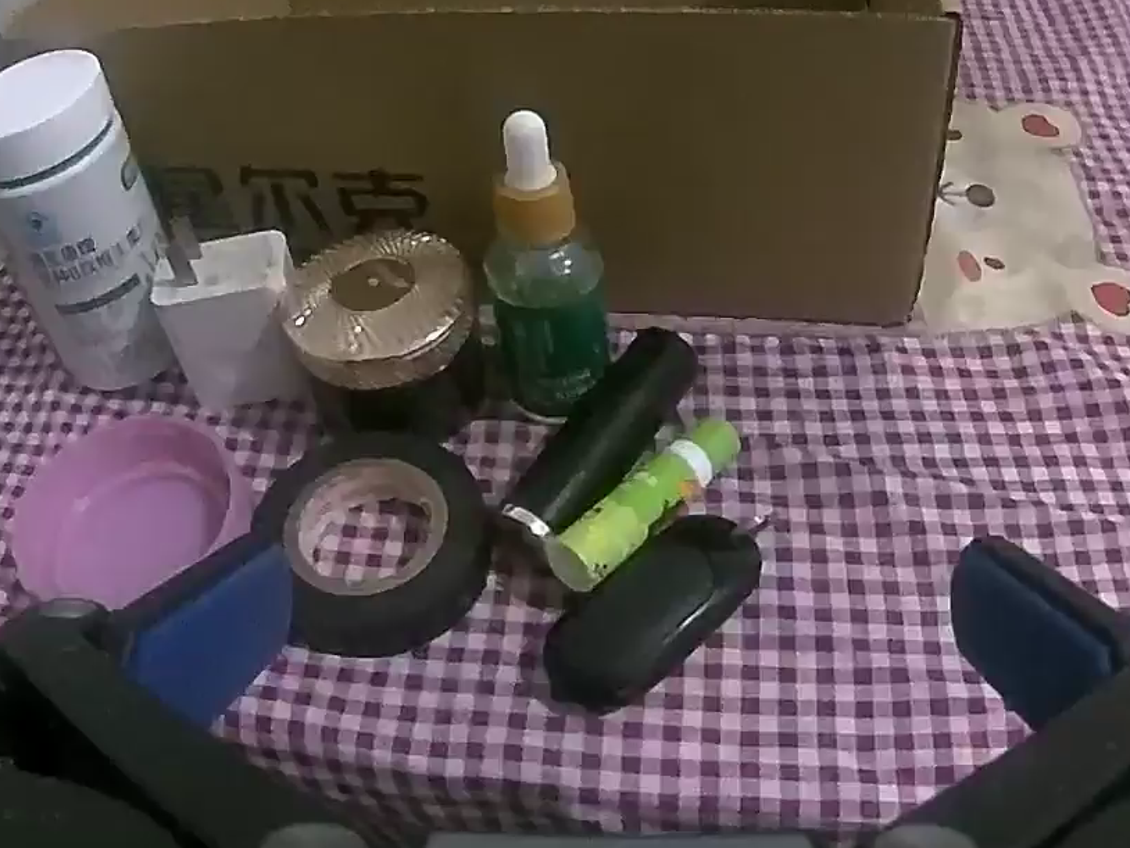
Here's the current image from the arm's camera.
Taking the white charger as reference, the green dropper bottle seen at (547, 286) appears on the right side in the photo.
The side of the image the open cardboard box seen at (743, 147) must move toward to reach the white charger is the left.
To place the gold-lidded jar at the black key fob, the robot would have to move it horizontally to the right in the image.
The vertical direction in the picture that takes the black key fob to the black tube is up.
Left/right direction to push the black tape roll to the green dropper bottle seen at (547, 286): right.
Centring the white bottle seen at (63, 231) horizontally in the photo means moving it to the right.
